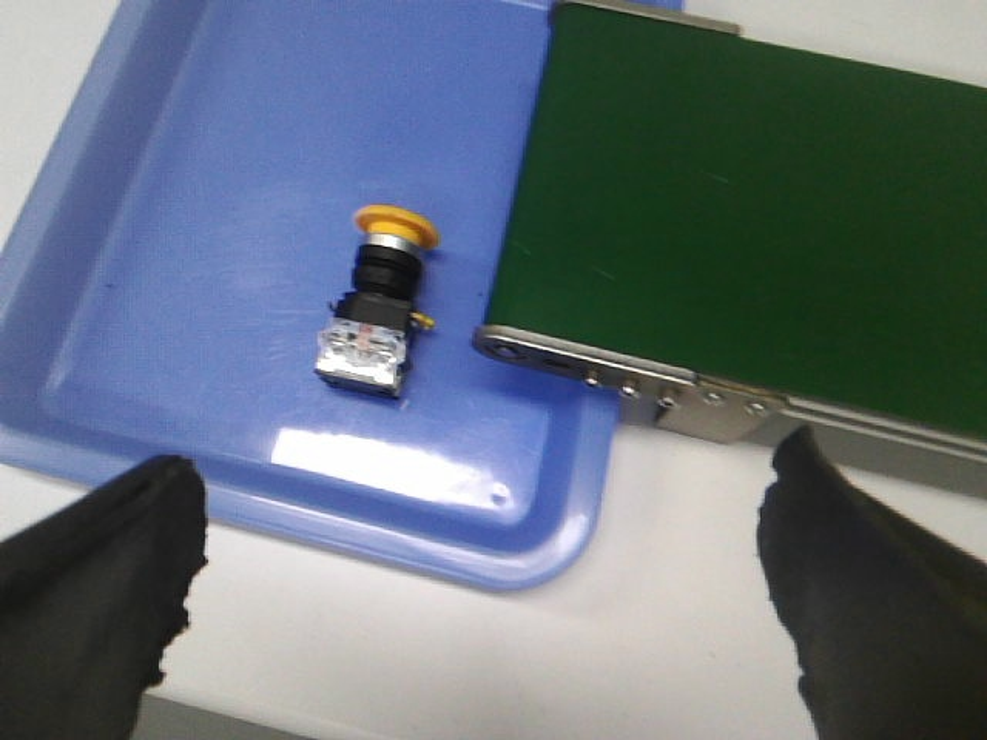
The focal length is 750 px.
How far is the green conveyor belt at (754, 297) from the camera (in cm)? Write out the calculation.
Real size ≈ 16.5 cm
Edge pixels: (720, 440), (812, 55)
Size in pixels = √((812 − 720)² + (440 − 55)²) = 396 px
Depth = focal length × real size / size in pixels = 750 × 16.5 / 396 = 31.2 cm
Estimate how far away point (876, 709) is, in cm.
7.6
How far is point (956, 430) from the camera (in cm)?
26.5
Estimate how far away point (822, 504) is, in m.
0.089
